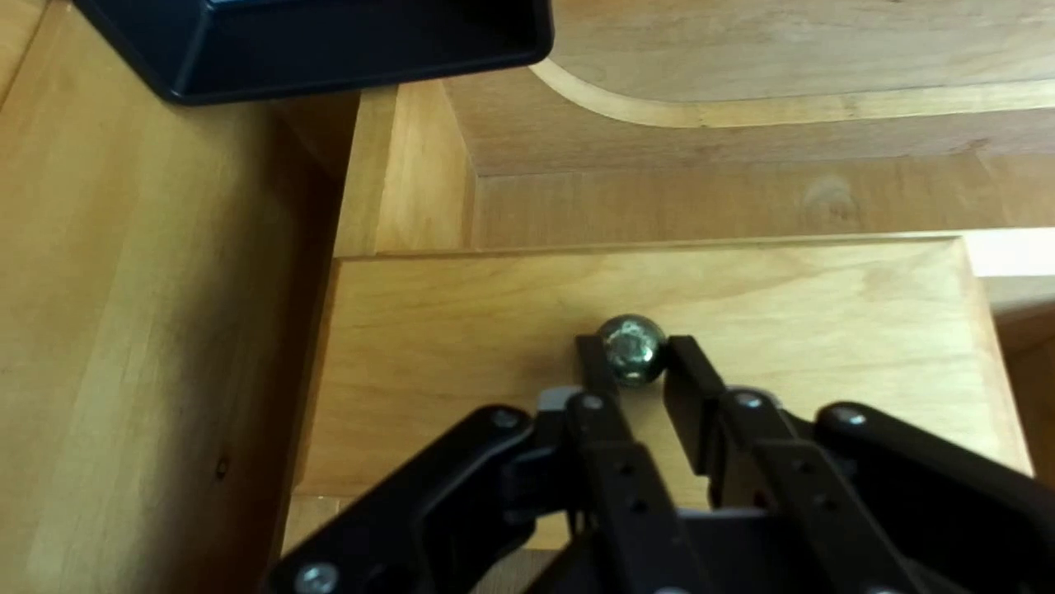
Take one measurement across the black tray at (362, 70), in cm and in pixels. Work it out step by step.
Physical size: about 17.0 cm
Edge pixels: (117, 53), (549, 53)
Apparent size = 549 - 117 = 432 px
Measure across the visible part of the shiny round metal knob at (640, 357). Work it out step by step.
Physical size: about 2.0 cm
Edge pixels: (625, 315), (649, 382)
Apparent size = sqrt((649 - 625)^2 + (382 - 315)^2) = 71 px
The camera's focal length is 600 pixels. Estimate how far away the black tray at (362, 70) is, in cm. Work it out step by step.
Depth = focal length * physical size / apparent size = 600 * 17.0 / 432 = 23.6 cm
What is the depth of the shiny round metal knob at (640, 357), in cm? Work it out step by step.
Depth = focal length * physical size / apparent size = 600 * 2.0 / 71 = 16.9 cm
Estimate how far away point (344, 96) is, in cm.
33.2
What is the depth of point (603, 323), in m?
0.177
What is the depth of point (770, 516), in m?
0.093
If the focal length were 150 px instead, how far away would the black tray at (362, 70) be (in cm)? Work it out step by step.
Depth = focal length * physical size / apparent size = 150 * 17.0 / 432 = 5.9 cm
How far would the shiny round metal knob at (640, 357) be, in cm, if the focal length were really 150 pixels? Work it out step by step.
Depth = focal length * physical size / apparent size = 150 * 2.0 / 71 = 4.2 cm
